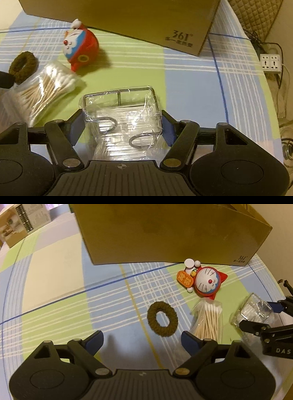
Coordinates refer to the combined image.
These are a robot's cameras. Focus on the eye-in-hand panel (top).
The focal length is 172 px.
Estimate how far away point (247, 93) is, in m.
0.182
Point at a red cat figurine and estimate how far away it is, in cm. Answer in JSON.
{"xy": [81, 47], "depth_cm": 18.7}
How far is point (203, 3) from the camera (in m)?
0.153
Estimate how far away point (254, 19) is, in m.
0.579
